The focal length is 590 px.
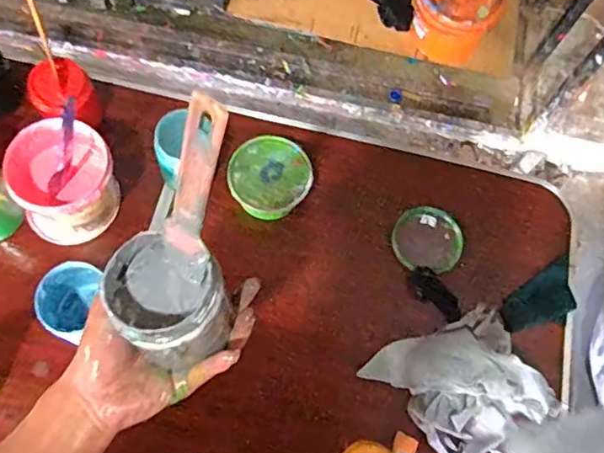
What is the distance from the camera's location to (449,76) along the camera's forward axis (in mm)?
1666

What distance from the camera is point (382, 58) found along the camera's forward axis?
1647 mm

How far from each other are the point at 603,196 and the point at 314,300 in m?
1.188

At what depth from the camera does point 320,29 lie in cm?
164.4

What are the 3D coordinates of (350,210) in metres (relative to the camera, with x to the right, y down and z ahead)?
(0.071, -0.023, 0.858)

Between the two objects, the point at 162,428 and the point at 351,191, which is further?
the point at 351,191

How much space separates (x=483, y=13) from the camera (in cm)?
147.9

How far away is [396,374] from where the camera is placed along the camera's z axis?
77.8 cm

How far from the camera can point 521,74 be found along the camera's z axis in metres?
1.659

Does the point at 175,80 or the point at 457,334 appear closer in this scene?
the point at 457,334

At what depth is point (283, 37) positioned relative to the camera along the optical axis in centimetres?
160.8

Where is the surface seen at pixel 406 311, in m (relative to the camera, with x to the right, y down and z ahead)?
(0.143, 0.117, 0.817)

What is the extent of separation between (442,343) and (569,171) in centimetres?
111.2

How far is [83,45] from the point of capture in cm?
159.6

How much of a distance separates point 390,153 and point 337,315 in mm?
259

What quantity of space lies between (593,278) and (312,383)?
109.6 centimetres

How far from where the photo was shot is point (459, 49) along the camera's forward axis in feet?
5.393

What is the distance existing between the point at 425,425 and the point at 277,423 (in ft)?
0.631

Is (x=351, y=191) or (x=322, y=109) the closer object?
(x=351, y=191)

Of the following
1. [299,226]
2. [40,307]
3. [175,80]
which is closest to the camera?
[40,307]

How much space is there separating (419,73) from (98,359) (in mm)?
1404

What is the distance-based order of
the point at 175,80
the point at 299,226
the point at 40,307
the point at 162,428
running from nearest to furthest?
the point at 40,307, the point at 162,428, the point at 299,226, the point at 175,80

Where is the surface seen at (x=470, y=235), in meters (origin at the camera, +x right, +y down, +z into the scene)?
(0.246, 0.013, 0.869)
